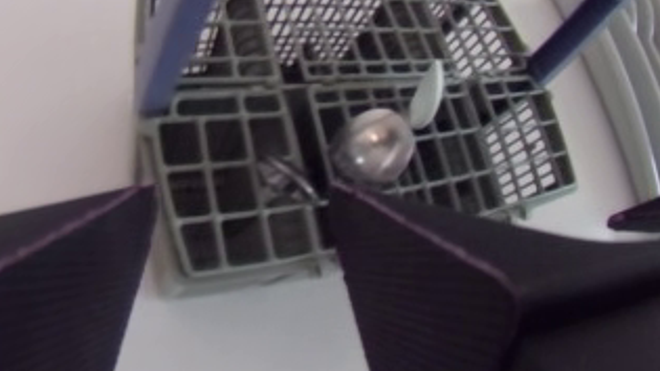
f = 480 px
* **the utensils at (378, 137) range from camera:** 182 millimeters
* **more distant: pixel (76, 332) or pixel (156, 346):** pixel (156, 346)
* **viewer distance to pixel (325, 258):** 176 millimeters
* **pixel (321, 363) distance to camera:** 282 millimeters
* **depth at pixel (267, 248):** 167 millimeters
